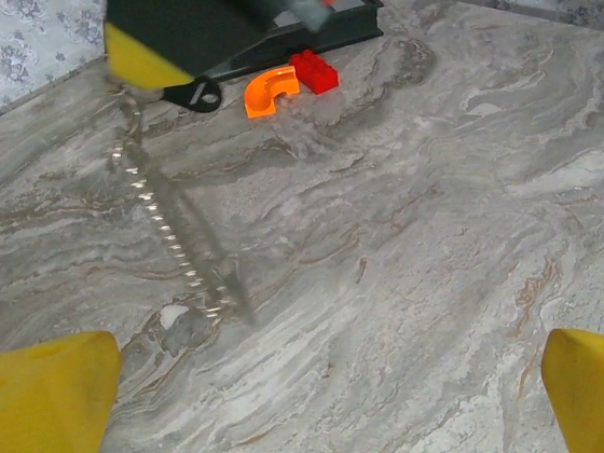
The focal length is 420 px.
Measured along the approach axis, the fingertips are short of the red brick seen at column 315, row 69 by 44.3 centimetres.
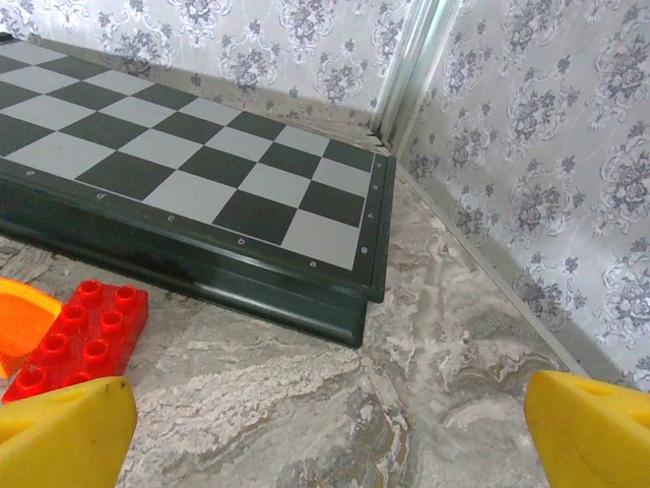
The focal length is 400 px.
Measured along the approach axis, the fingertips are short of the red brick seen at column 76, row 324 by 6.9 centimetres.
